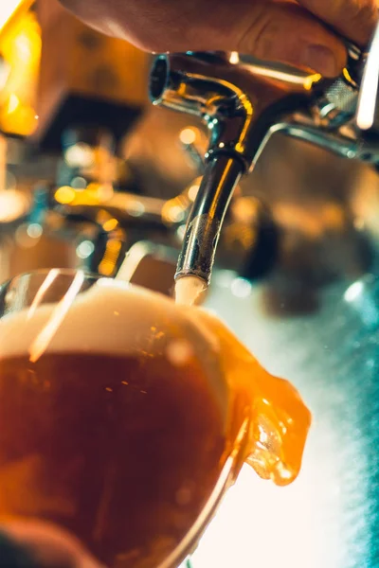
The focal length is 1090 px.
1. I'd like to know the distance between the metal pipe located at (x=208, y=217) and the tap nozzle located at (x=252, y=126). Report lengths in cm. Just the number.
4.3
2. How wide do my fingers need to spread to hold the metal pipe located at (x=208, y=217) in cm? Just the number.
1.1
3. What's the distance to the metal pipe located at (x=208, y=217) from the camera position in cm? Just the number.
38.7
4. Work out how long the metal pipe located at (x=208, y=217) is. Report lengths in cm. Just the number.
4.5
